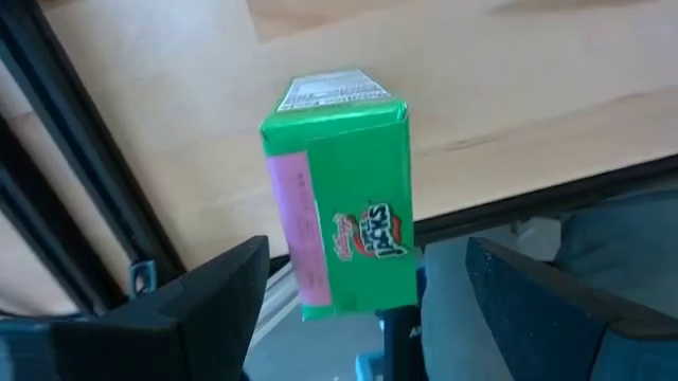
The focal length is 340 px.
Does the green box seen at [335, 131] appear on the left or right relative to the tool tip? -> Going by the photo, left.
